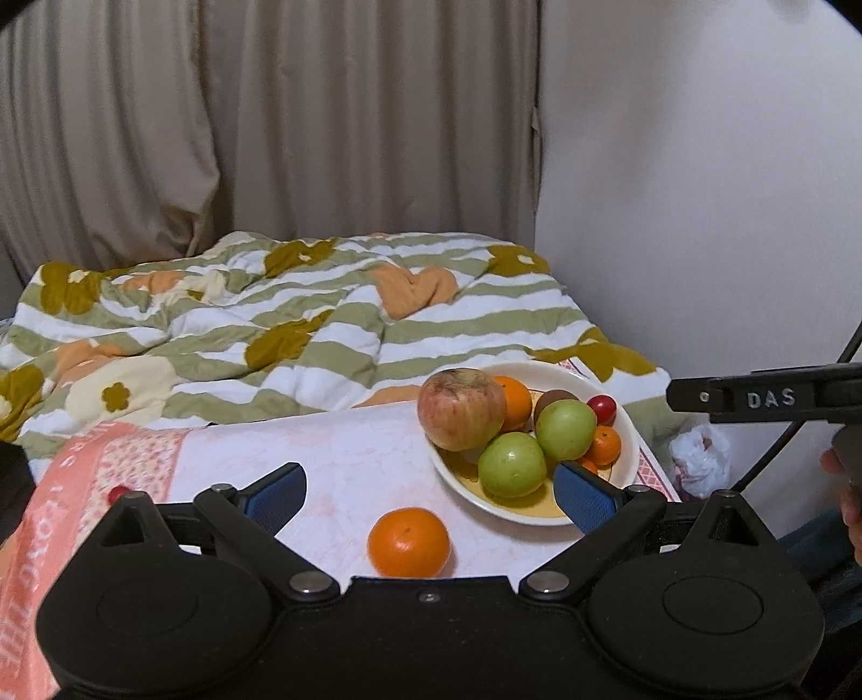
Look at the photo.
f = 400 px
**gripper aperture needed for the reddish apple?**
About 0.073 m

**Which has the lower depth value, the white bowl or the striped flowered quilt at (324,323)?**
The white bowl

**Of the reddish apple and the loose orange, which lies nearer to the camera?**
The loose orange

